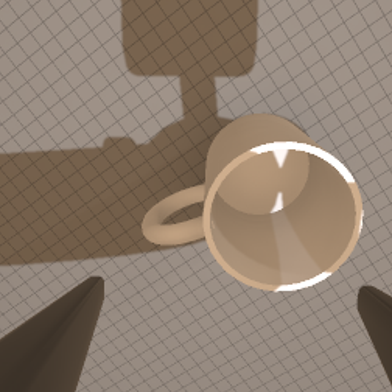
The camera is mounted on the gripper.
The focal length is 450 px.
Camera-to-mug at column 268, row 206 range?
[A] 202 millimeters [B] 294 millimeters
B
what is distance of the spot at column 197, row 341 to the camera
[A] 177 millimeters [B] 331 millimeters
B
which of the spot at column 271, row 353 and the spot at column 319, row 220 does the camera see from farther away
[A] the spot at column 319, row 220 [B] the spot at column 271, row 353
B
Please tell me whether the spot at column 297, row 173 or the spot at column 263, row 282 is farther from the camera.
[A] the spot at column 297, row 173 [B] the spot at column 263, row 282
A
